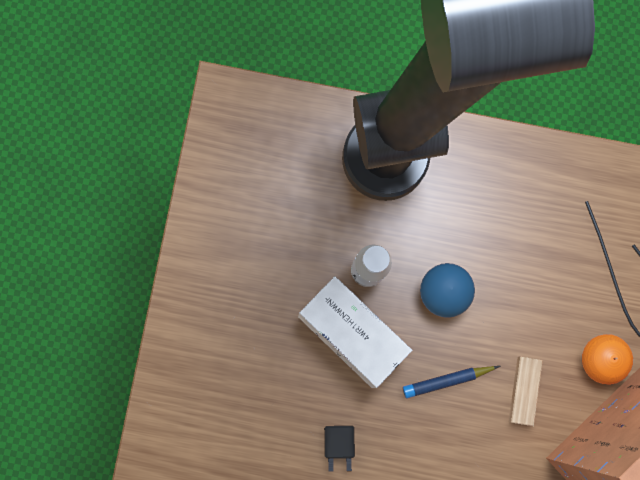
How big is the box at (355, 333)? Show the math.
Physical size ≈ 12.4 cm
Endpoints: (316, 296), (392, 369)
Size in the image = √((392 − 316)² + (369 − 296)²) = 105 px
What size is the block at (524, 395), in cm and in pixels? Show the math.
Physical size ≈ 7.9 cm
Endpoints: (521, 423), (530, 358)
Size in the image = √((530 − 521)² + (423 − 358)²) = 66 px
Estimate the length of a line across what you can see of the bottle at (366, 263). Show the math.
Physical size ≈ 4.1 cm
Endpoints: (356, 256), (385, 275)
Size in the image = √((385 − 356)² + (275 − 256)²) = 35 px
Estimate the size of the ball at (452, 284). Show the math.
Physical size ≈ 6.5 cm
Endpoints: (428, 309), (466, 271)
Size in the image = √((466 − 428)² + (309 − 271)²) = 54 px
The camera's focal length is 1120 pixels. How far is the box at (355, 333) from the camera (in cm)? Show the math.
Distance from the camera = focal length × physical size / size in the image = 1120 × 12.4 / 105 = 132.3 cm
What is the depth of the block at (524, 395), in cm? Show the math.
Distance from the camera = focal length × physical size / size in the image = 1120 × 7.9 / 66 = 134.1 cm
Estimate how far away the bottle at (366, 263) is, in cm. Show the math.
Distance from the camera = focal length × physical size / size in the image = 1120 × 4.1 / 35 = 131.2 cm
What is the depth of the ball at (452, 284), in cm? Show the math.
Distance from the camera = focal length × physical size / size in the image = 1120 × 6.5 / 54 = 134.8 cm
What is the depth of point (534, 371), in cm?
137.4
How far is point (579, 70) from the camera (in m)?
2.216
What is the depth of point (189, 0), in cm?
220.6
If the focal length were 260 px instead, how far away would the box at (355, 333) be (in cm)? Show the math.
Distance from the camera = focal length × physical size / size in the image = 260 × 12.4 / 105 = 30.7 cm
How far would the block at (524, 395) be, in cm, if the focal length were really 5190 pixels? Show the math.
Distance from the camera = focal length × physical size / size in the image = 5190 × 7.9 / 66 = 621.2 cm
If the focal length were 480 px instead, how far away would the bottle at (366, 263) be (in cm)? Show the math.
Distance from the camera = focal length × physical size / size in the image = 480 × 4.1 / 35 = 56.2 cm
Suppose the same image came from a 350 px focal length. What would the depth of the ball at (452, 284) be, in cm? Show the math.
Distance from the camera = focal length × physical size / size in the image = 350 × 6.5 / 54 = 42.1 cm
